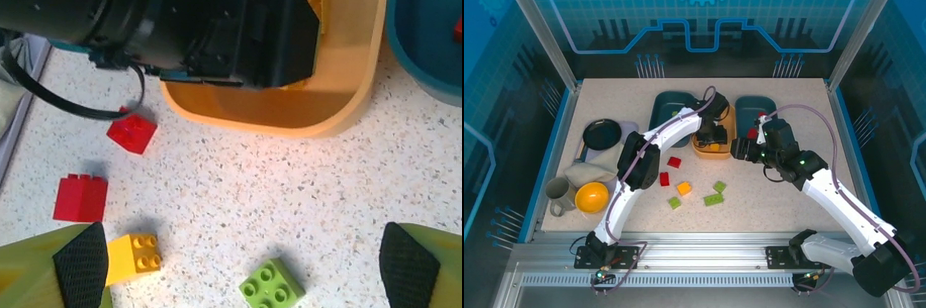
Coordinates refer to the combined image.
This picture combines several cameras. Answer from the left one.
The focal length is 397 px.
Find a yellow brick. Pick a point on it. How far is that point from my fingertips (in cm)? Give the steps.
Where the fingertips would meet: at (243, 243), depth ≈ 9.3 cm
Yellow brick: at (138, 254), depth ≈ 31.7 cm
Ahead = object depth - fingertip depth = 31.7 - 9.3 = 22.4 cm
Right of the fingertips ≈ -8.1 cm
Down from the fingertips ≈ 9.3 cm
Total distance = √(ahead² + right² + down²) = √(22.4² + (-8.1)² + 9.3²) = 25.6 cm
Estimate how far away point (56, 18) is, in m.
0.156
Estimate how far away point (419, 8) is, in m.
0.294
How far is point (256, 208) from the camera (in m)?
0.312
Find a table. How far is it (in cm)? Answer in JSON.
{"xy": [316, 184], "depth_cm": 29.6}
